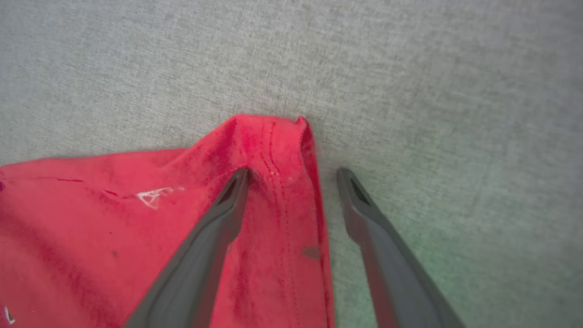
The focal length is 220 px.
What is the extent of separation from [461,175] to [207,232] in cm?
9.7

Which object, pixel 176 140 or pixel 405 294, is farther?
pixel 176 140

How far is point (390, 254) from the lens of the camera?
6.4 cm

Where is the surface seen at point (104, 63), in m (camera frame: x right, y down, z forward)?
(-0.099, -0.053, 0.115)

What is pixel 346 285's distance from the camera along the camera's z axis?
9.9cm

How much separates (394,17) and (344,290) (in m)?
0.118

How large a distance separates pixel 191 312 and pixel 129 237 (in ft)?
0.306

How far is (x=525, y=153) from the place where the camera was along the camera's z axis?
0.081 m

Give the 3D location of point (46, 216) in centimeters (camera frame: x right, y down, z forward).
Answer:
(-15.4, 3.4, 13.3)

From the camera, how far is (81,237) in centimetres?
12.7

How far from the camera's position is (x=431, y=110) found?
0.086m

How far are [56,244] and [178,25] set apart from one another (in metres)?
0.153

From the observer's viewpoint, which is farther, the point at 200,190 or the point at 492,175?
the point at 200,190

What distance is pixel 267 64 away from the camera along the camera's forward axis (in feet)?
0.319

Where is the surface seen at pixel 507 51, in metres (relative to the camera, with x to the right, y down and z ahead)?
(0.083, -0.042, 0.080)

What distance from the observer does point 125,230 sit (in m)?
0.120

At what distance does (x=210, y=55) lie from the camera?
102 mm

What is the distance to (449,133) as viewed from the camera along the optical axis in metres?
0.085

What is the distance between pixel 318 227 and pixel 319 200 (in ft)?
0.040

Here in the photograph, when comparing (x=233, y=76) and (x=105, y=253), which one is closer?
(x=233, y=76)

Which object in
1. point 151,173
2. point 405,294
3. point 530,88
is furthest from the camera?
point 151,173

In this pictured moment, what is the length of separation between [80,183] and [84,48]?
0.076 meters

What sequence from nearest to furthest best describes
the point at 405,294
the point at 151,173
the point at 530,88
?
the point at 405,294 → the point at 530,88 → the point at 151,173
